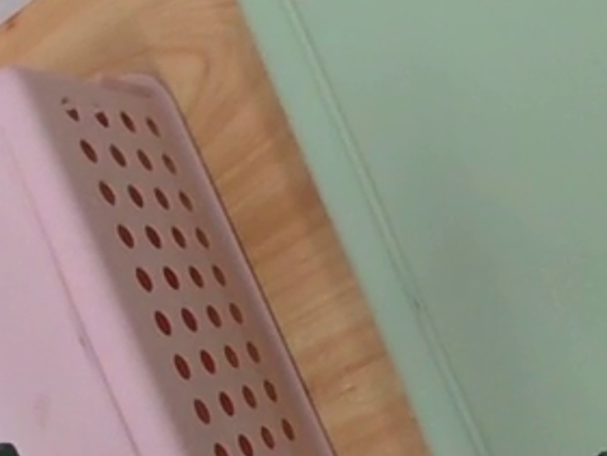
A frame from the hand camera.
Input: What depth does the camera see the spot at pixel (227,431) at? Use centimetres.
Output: Approximately 28.5 cm.
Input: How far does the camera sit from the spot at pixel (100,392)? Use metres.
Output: Approximately 0.266 m.
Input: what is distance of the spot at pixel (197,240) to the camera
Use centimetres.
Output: Approximately 33.0 cm.
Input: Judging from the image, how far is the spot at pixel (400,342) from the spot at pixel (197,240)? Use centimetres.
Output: Approximately 11.5 cm.
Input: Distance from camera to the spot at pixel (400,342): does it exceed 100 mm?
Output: Yes.
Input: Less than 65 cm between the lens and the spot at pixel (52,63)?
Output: Yes.
